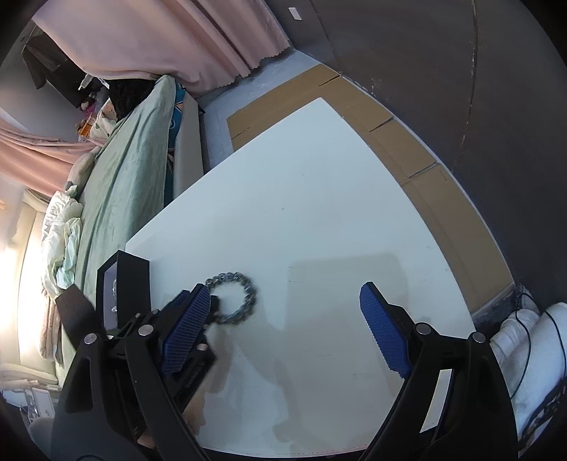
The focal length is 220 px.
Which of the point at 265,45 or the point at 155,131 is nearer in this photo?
the point at 155,131

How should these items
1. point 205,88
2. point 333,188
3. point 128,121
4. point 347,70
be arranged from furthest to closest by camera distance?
point 205,88
point 128,121
point 347,70
point 333,188

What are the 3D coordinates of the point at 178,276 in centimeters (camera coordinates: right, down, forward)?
(-13.7, 6.4, 25.6)

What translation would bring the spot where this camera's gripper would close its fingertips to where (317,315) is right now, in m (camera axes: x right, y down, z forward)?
(0.026, 0.035, 0.037)

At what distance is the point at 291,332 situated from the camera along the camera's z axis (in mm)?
170

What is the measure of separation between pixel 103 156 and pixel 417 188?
1.71 meters

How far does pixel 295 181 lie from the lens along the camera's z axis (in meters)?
0.22

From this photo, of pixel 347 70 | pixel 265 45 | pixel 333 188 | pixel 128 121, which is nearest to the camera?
pixel 333 188

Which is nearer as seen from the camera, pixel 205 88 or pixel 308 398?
pixel 308 398

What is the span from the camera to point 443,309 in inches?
4.71

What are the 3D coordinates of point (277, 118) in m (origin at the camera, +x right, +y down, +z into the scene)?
(-0.034, -0.538, 0.988)

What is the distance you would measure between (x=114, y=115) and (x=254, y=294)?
186.6 cm

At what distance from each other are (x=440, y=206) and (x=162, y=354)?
702mm

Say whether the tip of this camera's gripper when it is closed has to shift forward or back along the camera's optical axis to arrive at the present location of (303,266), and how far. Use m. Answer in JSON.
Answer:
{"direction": "forward", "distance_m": 0.058}

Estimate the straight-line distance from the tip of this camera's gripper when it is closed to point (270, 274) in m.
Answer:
0.07

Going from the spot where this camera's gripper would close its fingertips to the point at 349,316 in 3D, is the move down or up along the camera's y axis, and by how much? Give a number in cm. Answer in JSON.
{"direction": "down", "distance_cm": 3.3}

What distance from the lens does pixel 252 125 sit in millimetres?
1058

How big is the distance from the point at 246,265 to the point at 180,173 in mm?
655

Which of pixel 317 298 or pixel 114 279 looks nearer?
pixel 317 298

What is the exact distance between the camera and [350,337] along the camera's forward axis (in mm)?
147

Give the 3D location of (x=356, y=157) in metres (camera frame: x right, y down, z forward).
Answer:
(0.071, -0.068, 0.197)

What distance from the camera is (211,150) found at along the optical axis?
3.724 ft

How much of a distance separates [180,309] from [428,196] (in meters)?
0.69

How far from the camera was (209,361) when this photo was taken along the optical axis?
143mm

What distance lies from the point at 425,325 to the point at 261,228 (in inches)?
6.97

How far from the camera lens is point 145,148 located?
586 millimetres

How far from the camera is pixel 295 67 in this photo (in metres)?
1.12
